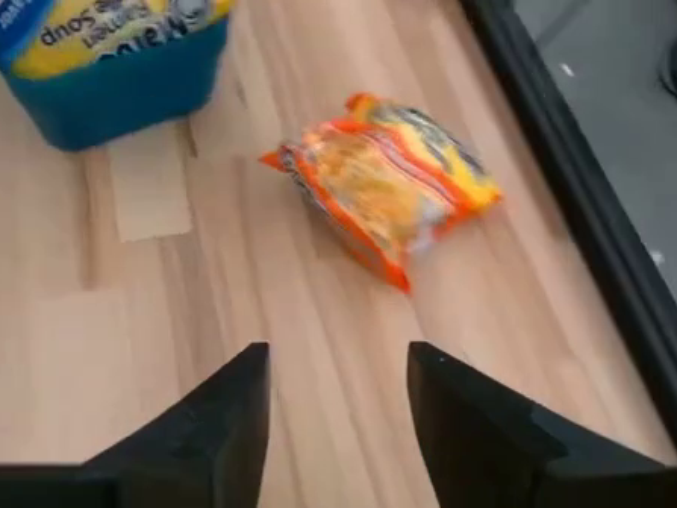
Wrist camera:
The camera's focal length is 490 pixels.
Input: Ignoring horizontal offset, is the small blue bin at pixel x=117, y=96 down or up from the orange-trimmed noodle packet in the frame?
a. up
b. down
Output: a. up
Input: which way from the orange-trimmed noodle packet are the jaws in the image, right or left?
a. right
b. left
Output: b. left
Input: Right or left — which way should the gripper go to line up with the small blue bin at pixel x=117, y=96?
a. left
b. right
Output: a. left
